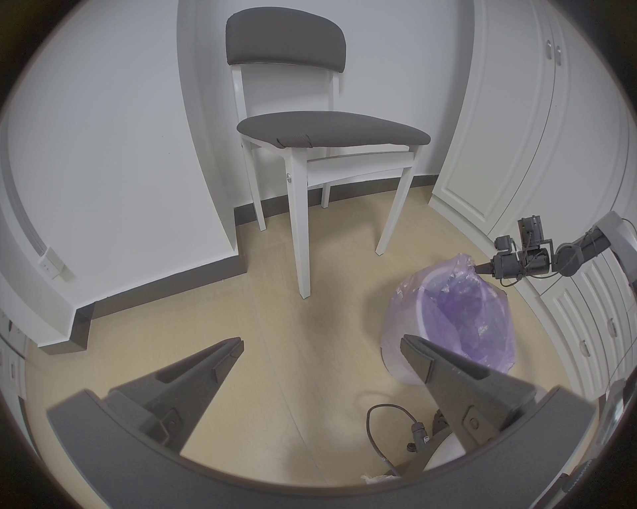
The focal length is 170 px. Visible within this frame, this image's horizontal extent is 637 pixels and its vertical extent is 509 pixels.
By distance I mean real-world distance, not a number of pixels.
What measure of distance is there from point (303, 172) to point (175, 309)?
22.88 inches

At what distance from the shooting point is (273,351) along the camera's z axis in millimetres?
402

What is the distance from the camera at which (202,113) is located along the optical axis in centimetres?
35.1

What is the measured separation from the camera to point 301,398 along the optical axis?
32.7 cm

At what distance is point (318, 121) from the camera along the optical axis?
26.0cm

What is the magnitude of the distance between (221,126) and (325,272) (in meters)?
0.611

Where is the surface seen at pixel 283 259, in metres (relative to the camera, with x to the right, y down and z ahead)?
(-0.125, 0.014, 0.612)

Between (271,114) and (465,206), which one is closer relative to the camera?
(271,114)

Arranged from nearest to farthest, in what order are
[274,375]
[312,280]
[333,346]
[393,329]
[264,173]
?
[393,329] < [274,375] < [333,346] < [312,280] < [264,173]

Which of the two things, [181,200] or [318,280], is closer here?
[181,200]

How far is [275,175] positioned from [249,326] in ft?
1.882

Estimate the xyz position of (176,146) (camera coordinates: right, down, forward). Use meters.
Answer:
(-0.280, -0.215, 0.241)

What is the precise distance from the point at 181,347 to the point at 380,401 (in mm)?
552

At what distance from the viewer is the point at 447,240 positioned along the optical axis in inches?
28.32

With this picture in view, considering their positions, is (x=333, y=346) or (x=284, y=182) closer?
(x=333, y=346)

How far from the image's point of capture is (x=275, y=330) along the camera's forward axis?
44.0cm

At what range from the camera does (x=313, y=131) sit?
0.623ft

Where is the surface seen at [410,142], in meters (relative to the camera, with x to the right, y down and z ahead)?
(0.186, -0.226, 0.279)

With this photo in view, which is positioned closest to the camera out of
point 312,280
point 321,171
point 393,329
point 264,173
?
point 321,171

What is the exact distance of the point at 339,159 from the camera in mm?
259

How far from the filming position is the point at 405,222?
2.592 ft

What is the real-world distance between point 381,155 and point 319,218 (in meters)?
0.490

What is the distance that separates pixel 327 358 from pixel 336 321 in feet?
0.347
